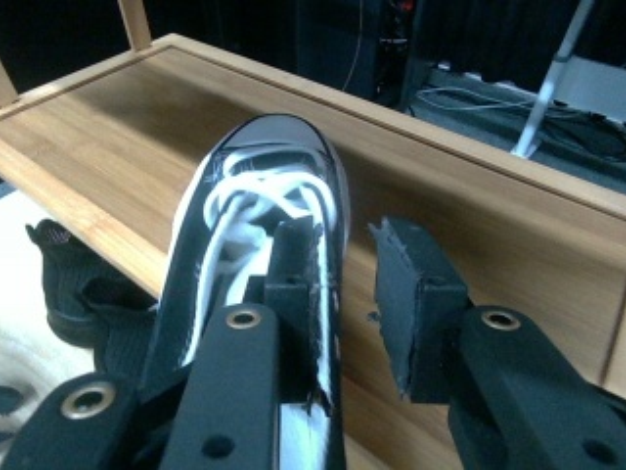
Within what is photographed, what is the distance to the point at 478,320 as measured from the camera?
0.236ft

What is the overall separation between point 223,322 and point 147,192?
222 millimetres

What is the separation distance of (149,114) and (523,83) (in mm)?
1968

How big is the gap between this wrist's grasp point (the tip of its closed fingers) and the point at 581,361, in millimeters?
150

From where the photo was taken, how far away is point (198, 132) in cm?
31.9

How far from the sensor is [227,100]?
350mm

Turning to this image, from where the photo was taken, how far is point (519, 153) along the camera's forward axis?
1.62 meters

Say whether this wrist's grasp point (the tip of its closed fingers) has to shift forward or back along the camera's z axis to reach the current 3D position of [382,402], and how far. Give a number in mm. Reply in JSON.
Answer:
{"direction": "forward", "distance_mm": 66}

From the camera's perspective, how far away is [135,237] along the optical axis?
0.776 feet

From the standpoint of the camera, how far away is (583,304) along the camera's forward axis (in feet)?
0.71

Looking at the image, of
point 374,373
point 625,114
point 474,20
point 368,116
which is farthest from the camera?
point 474,20

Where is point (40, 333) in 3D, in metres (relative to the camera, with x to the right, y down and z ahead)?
(-0.266, 0.096, 0.406)

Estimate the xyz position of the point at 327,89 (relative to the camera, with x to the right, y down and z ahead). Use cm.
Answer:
(1.2, -12.5, 36.3)

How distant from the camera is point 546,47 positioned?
1743 millimetres

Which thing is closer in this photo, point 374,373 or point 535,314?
point 374,373

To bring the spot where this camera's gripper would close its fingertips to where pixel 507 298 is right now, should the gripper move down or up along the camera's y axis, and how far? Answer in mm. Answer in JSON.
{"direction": "down", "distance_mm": 26}

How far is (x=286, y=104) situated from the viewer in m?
0.35

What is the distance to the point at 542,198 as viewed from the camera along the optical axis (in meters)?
0.27

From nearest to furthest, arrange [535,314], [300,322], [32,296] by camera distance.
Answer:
[300,322] → [535,314] → [32,296]

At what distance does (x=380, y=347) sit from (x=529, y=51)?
1.99 metres

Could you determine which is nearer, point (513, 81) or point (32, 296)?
point (32, 296)

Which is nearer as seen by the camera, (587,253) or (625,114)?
(587,253)

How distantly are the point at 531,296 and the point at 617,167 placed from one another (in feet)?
5.69

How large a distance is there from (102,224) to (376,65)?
165.1cm

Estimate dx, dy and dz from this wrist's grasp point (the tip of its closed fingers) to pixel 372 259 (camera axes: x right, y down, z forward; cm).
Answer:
(2.6, 0.7, 12.2)

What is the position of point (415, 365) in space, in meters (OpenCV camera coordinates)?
(0.019, 0.024, 0.080)

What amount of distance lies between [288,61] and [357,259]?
5.697 ft
